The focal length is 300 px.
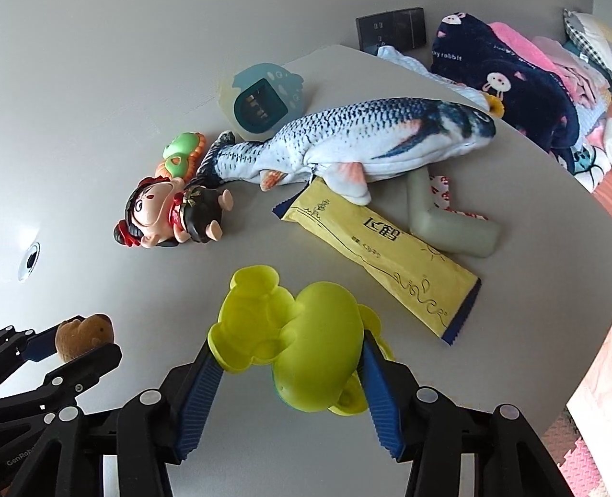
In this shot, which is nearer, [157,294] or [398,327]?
[398,327]

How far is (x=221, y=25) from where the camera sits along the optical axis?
0.968ft

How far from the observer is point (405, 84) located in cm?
29.9

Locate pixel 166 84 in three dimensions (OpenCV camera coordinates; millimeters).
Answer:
(-180, -220, 313)

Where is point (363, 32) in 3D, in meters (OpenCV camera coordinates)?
(0.103, -0.365, 0.393)

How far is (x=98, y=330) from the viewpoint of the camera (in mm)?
142

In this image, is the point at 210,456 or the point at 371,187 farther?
the point at 371,187

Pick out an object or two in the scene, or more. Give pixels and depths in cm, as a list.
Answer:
- yellow snack wrapper (380, 250): 17.5 cm
- yellow-green plastic toy (289, 332): 10.5 cm
- teal gadget (262, 99): 25.7 cm
- plush fish (361, 140): 18.0 cm
- brown plush toy (80, 332): 13.6 cm

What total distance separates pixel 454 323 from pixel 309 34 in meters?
0.432

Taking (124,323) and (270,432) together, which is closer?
(270,432)

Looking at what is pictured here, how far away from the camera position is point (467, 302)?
161 millimetres

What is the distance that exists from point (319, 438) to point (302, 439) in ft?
0.033

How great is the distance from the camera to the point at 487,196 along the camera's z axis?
201mm

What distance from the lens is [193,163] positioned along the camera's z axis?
0.873 ft

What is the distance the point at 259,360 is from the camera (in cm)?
10.2

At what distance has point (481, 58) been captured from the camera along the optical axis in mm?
354

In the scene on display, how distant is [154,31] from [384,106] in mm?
305

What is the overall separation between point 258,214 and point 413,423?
0.193 metres
